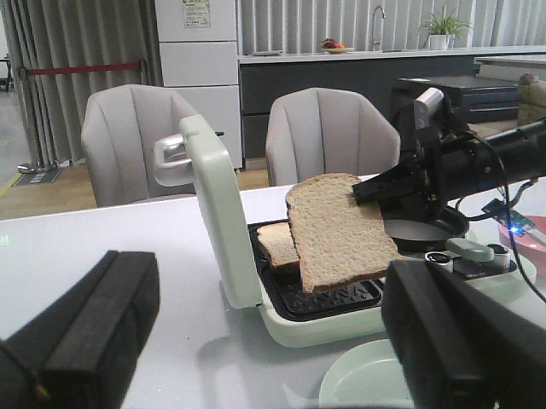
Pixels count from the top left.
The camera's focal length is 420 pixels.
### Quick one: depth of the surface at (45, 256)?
The range from the camera to the surface at (45, 256) is 27.5 in.

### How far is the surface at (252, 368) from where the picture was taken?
The distance from the camera to the surface at (252, 368) comes out to 17.8 in.

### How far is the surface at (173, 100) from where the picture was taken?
The surface at (173, 100) appears at a camera distance of 68.3 in.

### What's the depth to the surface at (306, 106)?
From the lens, the surface at (306, 106) is about 58.8 in away.

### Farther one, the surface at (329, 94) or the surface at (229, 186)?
Between the surface at (329, 94) and the surface at (229, 186), the more distant from the lens is the surface at (329, 94).

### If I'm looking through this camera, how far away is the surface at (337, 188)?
In camera coordinates, the surface at (337, 188) has a depth of 19.5 in.

